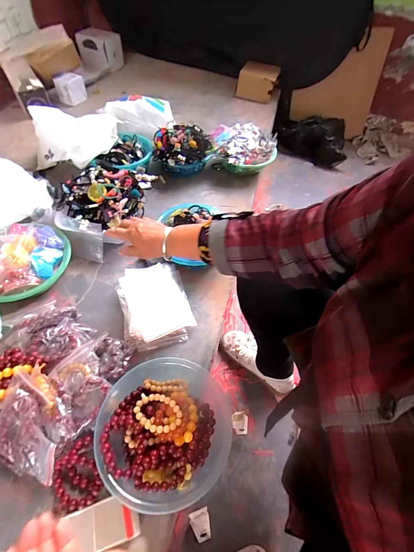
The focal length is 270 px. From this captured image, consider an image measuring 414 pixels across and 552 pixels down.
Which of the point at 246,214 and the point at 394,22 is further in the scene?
the point at 394,22

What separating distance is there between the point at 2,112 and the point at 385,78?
6.328 feet

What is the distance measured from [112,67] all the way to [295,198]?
1299 mm

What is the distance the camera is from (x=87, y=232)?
0.728 metres

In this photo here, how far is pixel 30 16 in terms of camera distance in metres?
1.283

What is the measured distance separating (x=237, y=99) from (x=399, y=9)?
79.0cm

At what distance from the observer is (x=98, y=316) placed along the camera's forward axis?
0.686 meters

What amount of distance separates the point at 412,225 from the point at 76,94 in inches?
62.43

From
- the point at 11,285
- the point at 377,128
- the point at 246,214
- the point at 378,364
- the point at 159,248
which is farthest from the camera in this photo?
the point at 377,128

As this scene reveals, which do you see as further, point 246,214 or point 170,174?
point 170,174

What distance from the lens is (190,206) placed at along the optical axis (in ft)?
2.642

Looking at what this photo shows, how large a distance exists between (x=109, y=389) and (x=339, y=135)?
1.571m

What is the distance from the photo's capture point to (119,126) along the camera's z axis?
1013mm

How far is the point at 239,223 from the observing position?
43.7 centimetres

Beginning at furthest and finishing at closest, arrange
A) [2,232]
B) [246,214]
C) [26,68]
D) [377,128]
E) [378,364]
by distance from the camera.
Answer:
[377,128], [26,68], [2,232], [246,214], [378,364]

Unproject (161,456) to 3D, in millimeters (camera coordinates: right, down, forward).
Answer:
(-77, 309, 465)

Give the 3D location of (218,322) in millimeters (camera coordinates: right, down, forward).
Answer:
(28, 116, 685)

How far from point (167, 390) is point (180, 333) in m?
0.145

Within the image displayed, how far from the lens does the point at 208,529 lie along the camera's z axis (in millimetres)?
589

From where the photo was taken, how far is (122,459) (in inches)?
19.55

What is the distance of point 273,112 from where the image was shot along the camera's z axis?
1.488m

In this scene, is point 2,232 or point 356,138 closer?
point 2,232

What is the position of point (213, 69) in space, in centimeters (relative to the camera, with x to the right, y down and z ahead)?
(3.9, -116.8, 153.9)
